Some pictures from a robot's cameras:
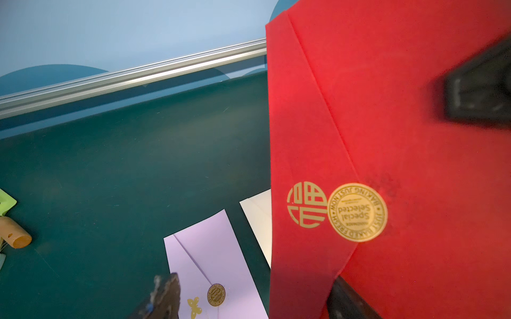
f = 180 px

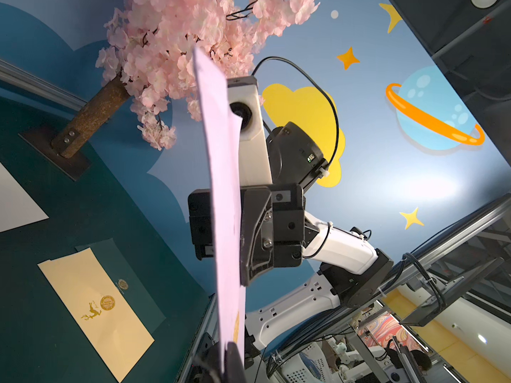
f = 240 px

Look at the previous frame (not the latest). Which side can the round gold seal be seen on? right
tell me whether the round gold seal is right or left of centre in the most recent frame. left
